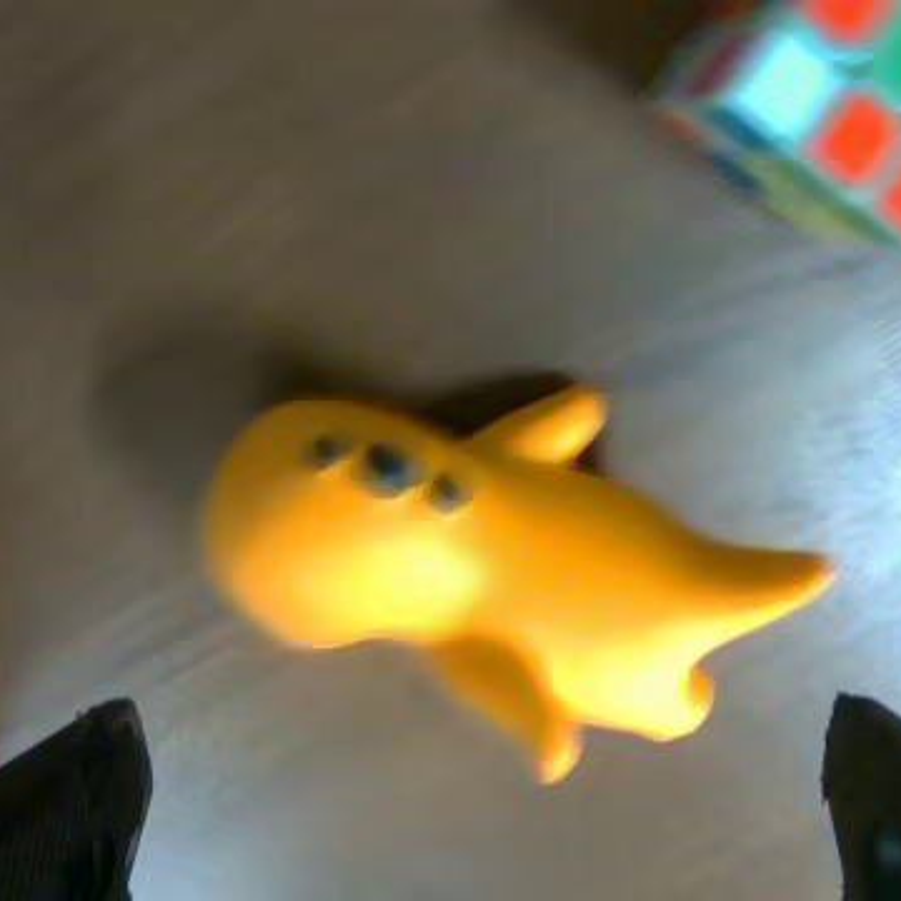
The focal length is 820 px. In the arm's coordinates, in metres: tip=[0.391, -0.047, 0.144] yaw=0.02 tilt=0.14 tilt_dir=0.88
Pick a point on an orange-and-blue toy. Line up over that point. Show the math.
Orange-and-blue toy: pixel (399, 534)
Spot straight below the gripper: (431, 473)
Error right in the picture ≈ -0.008 m
Error up in the picture ≈ -0.012 m
Picture right, in the arm's axes = (cos(yaw), sin(yaw)) = (cos(0.02), sin(0.02)) = (1.000, 0.020)
Picture up, in the arm's axes = (-sin(yaw), cos(yaw)) = (-0.020, 1.000)
Move = error right × picture right + error up × picture up = -0.008 × (1.000, 0.020) + (-0.012) × (-0.020, 1.000) = (-0.008, -0.012) m
Goal = tip + move = (0.391, -0.047) + (-0.008, -0.012) = (0.383, -0.059) m
Length of the move = √((-0.008)² + (-0.012)²) = 0.014 m
Already lined up (within 0.02 m)? 0.014 < 0.02, so yes
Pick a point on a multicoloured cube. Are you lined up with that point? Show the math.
Multicoloured cube: pixel (854, 103)
Spot straight below the gripper: (431, 473)
Error right in the picture ≈ 0.086 m
Error up in the picture ≈ 0.077 m
Picture right, in the arm's axes = (cos(yaw), sin(yaw)) = (cos(0.02), sin(0.02)) = (1.000, 0.020)
Picture up, in the arm's axes = (-sin(yaw), cos(yaw)) = (-0.020, 1.000)
Move = error right × picture right + error up × picture up = 0.086 × (1.000, 0.020) + 0.077 × (-0.020, 1.000) = (0.084, 0.079) m
Goal = tip + move = (0.391, -0.047) + (0.084, 0.079) = (0.475, 0.032) m
Length of the move = √(0.084² + 0.079²) = 0.115 m
Lined up (within 0.02 m)? 0.115 ≥ 0.02, so no
